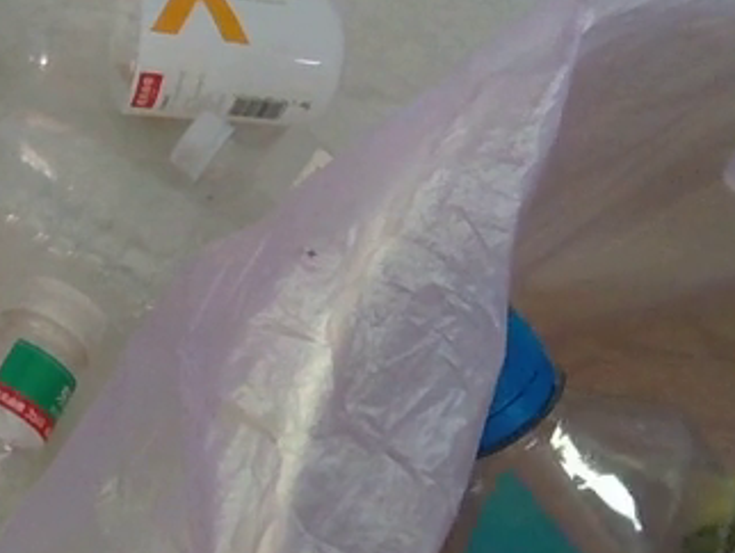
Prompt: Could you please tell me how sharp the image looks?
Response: Slightly blurry and soft

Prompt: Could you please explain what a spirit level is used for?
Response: A spirit level is used to check whether a surface is perfectly horizontal or vertical.

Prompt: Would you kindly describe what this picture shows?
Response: A crinkled, translucent pale purple plastic bag stretches across the view, with clear plastic containers, some of them labelled, around and behind it.

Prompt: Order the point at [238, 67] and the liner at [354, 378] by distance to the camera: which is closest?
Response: The liner at [354, 378].

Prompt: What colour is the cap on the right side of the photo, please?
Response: The cap is blue.

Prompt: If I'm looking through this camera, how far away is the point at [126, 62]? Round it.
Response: 39 cm.

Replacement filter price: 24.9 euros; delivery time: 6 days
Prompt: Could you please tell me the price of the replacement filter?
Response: The replacement filter costs 24.9 euros.

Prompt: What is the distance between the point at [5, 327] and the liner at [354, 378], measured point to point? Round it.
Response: 31 cm.

